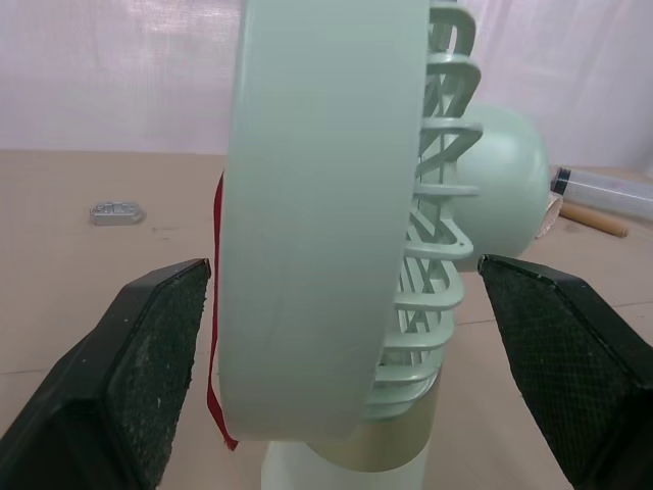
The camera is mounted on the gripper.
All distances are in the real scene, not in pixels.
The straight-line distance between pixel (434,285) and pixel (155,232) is 34.9 cm.
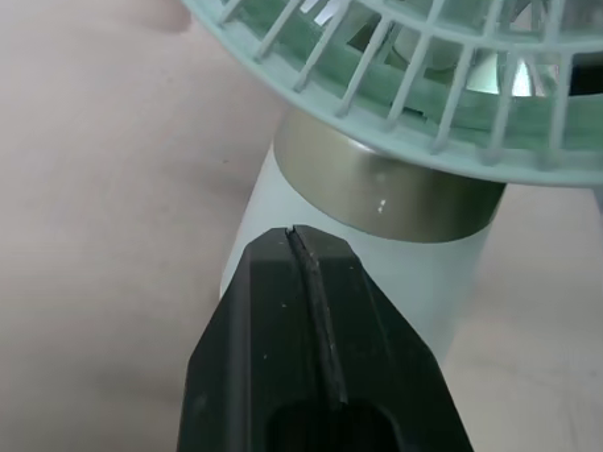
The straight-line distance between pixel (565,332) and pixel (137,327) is 15.5 cm.
